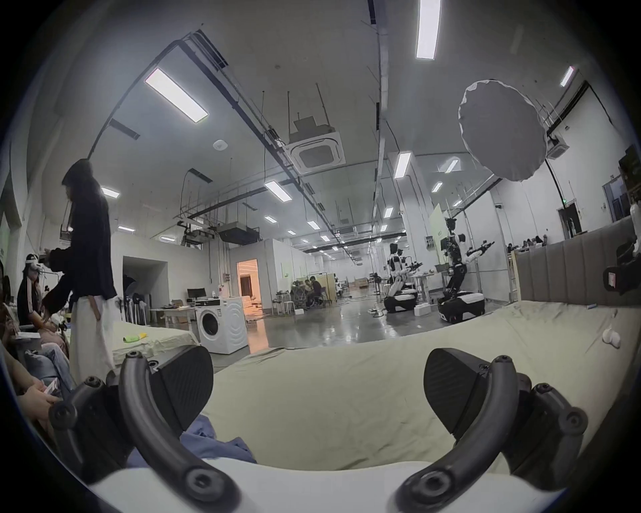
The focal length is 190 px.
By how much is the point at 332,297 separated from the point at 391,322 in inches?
182.09

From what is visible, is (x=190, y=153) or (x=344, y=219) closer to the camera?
(x=190, y=153)

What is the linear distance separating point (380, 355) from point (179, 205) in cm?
928.9

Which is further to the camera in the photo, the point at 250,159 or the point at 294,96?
the point at 250,159

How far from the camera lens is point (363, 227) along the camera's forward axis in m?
9.163

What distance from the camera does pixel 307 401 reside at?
0.513m

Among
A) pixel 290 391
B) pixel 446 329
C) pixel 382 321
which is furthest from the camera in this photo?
pixel 382 321

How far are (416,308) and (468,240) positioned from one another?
5.683ft

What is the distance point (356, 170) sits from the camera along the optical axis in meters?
7.116

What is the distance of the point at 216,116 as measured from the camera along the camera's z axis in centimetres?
342.4

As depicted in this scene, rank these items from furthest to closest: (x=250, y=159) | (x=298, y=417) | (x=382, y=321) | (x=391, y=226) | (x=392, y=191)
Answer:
(x=391, y=226), (x=392, y=191), (x=250, y=159), (x=382, y=321), (x=298, y=417)

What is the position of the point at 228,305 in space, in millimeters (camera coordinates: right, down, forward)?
(-1372, 719, 2578)

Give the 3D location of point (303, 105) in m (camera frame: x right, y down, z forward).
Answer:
(-0.439, -3.911, 3.836)

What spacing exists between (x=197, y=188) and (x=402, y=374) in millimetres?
8269

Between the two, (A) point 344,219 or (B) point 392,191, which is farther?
(A) point 344,219

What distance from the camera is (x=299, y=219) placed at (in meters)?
8.733

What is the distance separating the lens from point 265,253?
758.1 centimetres

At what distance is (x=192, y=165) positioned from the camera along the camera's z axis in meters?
4.914

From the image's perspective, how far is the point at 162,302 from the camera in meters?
5.332

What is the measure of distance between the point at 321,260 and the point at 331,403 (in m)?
8.039

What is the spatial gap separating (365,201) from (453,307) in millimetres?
7794

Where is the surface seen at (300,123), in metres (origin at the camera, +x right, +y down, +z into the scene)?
(-0.536, -3.707, 4.374)

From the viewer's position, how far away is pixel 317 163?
142.11 inches
